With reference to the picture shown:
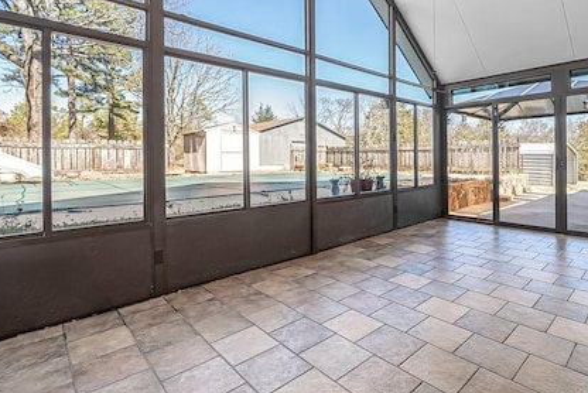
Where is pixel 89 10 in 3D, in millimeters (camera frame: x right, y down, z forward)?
(-1709, -1607, 3043)

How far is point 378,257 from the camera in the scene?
432cm

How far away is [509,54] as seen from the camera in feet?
16.1

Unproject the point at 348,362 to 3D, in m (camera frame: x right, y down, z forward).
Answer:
(0.36, 1.01, 2.26)

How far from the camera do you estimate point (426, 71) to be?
610 cm

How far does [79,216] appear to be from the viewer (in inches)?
126

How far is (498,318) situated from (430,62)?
5014 millimetres

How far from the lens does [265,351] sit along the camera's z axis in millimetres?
2467

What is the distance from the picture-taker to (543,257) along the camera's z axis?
3.95m

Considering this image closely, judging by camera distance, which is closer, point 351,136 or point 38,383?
point 38,383

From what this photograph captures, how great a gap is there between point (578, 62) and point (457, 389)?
5.25m

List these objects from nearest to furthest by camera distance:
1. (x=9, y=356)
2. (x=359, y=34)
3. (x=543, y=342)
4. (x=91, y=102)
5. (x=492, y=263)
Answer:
(x=543, y=342) < (x=9, y=356) < (x=91, y=102) < (x=492, y=263) < (x=359, y=34)

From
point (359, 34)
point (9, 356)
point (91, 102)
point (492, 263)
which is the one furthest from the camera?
point (359, 34)

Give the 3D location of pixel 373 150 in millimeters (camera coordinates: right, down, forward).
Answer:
(1331, -765, 5419)

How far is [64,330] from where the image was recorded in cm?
299

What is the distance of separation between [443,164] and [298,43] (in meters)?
3.94

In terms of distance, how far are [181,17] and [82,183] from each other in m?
1.78

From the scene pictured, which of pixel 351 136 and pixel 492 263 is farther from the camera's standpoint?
pixel 351 136

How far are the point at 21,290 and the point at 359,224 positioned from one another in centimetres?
376

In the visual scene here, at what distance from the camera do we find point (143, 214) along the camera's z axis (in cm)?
342

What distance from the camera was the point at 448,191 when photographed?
21.5 ft

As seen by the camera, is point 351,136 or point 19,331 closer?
point 19,331

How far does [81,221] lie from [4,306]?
2.32 feet
